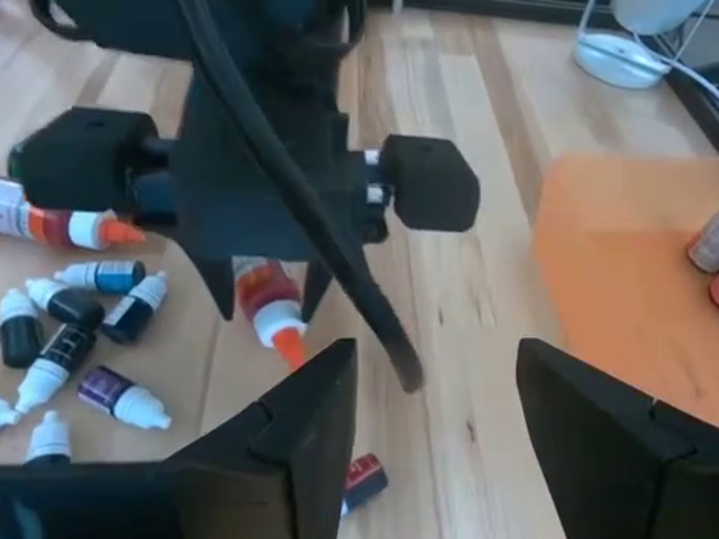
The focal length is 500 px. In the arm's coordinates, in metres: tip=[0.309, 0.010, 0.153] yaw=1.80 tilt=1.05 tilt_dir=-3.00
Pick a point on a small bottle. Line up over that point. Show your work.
Small bottle: at (109, 391)
Where the gripper would land: (359, 531)
Error right in the image ~ -0.129 m
Error up in the image ~ 0.057 m
Image right, in the arm's axes = (cos(yaw), sin(yaw)) = (cos(1.80), sin(1.80)) = (-0.227, 0.974)
Image up, in the arm's axes = (-sin(yaw), cos(yaw)) = (-0.974, -0.227)
Move = error right * image right + error up * image up = -0.129 * (-0.227, 0.974) + 0.057 * (-0.974, -0.227) = (-0.026, -0.139) m
New position = tip + move = (0.309, 0.010) + (-0.026, -0.139) = (0.283, -0.129) m
Length of the move = sqrt((-0.026)**2 + (-0.139)**2) = 0.141 m
Lined up before moving (within 0.02 m)? 0.141 >= 0.02, so no
